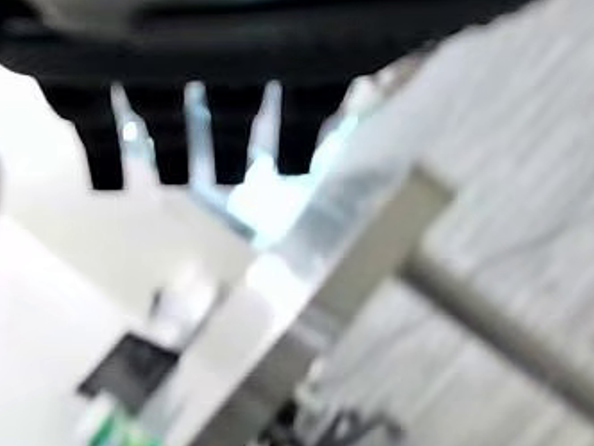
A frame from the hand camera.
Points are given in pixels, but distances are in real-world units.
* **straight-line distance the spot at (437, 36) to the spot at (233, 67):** 2.8 centimeters
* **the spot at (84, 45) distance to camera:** 6.6 centimeters
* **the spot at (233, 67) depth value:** 7.6 centimeters
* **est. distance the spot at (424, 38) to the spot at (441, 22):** 0.5 centimeters
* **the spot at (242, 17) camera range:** 6.0 centimeters
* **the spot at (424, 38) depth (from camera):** 6.7 centimeters
